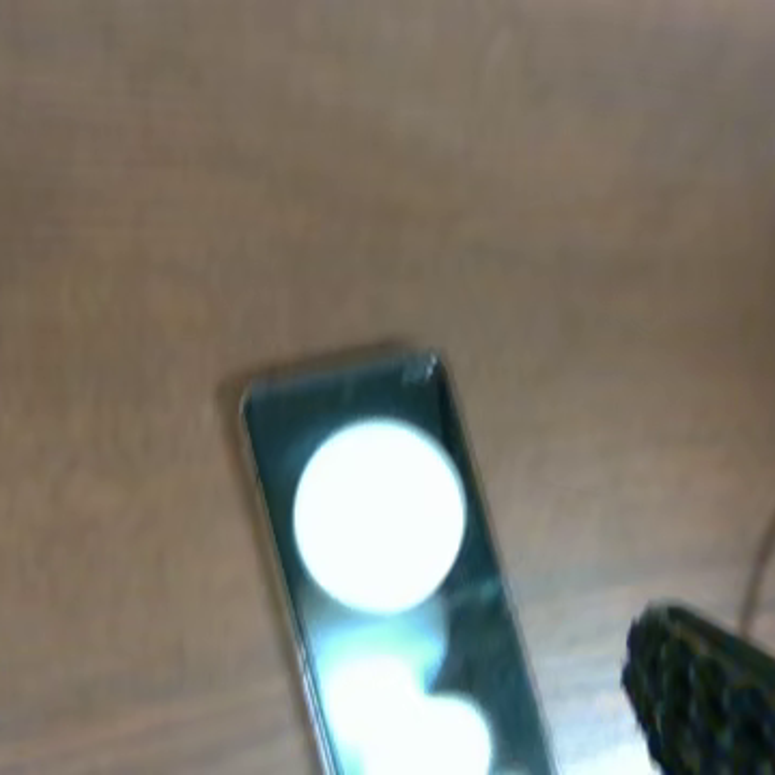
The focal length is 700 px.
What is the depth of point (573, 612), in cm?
23.6
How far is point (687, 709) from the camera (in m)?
0.09
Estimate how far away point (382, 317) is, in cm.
23.4
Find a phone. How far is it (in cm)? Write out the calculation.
Location: (423, 707)
Endpoints: (287, 603), (496, 554)
Size in pixels = sqrt((496 - 287)^2 + (603 - 554)^2) = 215 px
Actual size ≈ 6.8 cm
Depth = focal length * actual size / size in pixels = 700 * 6.8 / 215 = 22.1 cm
